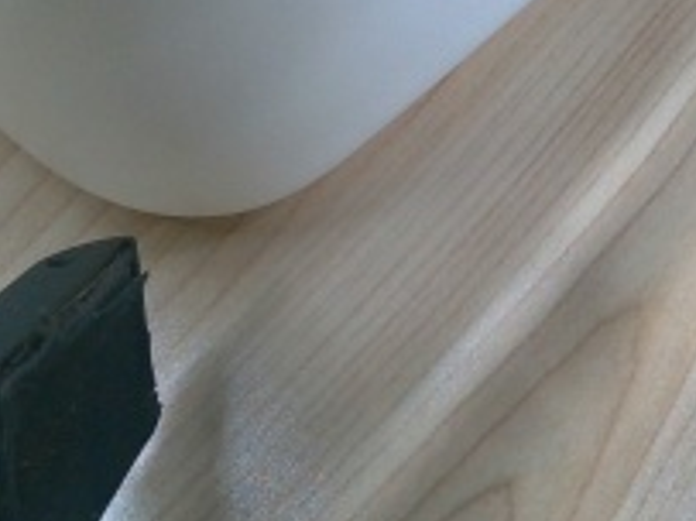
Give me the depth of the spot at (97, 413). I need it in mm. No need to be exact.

86 mm

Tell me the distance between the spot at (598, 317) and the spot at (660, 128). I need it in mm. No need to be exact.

43 mm

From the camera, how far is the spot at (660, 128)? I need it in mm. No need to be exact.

144 mm

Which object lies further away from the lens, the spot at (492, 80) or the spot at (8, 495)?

the spot at (492, 80)

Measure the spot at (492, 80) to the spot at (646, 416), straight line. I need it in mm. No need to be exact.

71 mm

